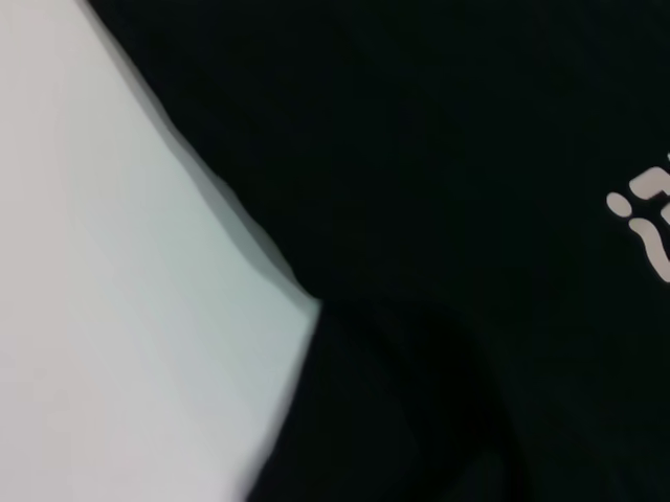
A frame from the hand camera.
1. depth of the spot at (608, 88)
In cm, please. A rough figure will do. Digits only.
36
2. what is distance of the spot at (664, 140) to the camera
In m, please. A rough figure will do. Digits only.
0.35
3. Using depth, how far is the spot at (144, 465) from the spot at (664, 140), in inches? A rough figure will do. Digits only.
12
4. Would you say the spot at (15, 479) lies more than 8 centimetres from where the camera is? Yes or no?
yes
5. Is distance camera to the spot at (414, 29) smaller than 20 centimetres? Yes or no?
no
